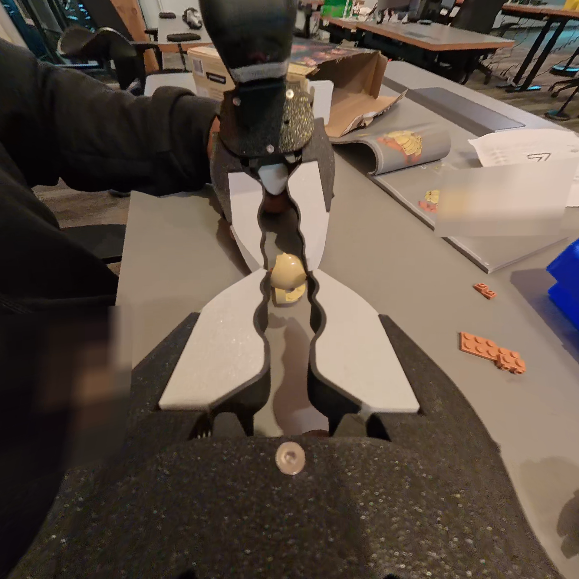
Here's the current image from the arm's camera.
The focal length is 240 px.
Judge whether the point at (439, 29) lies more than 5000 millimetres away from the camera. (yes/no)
No.
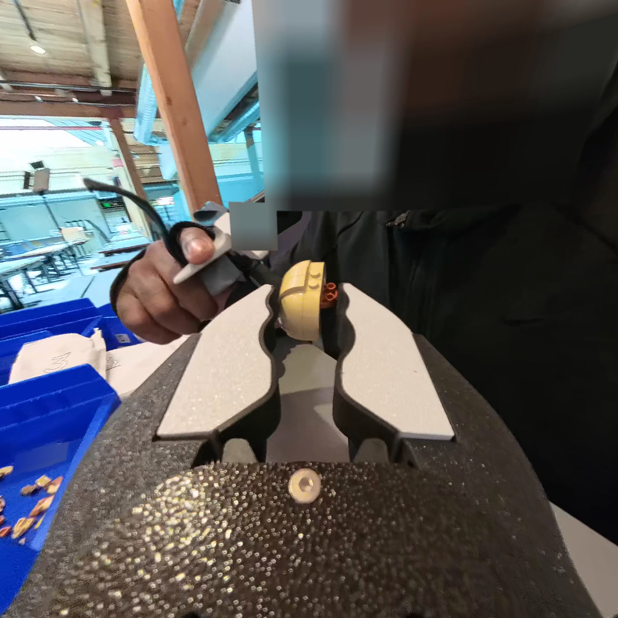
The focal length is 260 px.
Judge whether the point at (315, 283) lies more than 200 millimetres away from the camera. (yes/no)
No.
